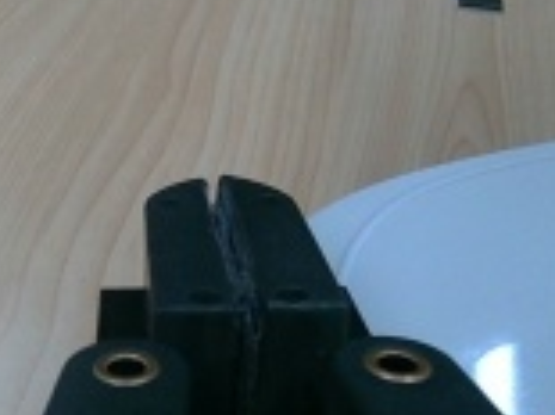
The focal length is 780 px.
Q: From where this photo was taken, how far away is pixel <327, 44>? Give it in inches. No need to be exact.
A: 14 inches
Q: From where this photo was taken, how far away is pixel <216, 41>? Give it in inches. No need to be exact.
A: 14 inches
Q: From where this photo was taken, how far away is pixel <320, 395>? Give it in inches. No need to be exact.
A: 3 inches
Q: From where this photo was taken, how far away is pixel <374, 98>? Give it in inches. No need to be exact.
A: 13 inches
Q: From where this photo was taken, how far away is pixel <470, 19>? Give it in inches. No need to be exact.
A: 16 inches
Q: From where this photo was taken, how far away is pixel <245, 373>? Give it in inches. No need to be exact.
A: 3 inches
